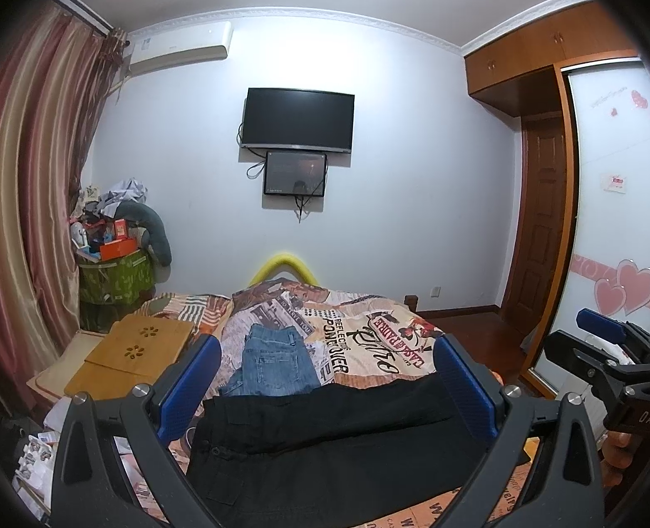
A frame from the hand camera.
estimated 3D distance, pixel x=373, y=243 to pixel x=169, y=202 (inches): 59.9
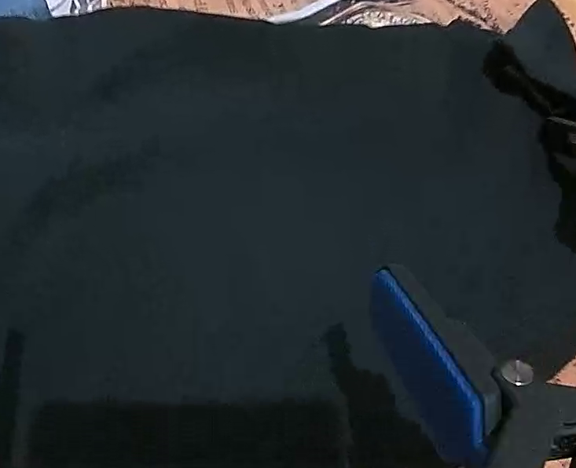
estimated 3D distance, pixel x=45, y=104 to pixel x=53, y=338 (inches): 3.9
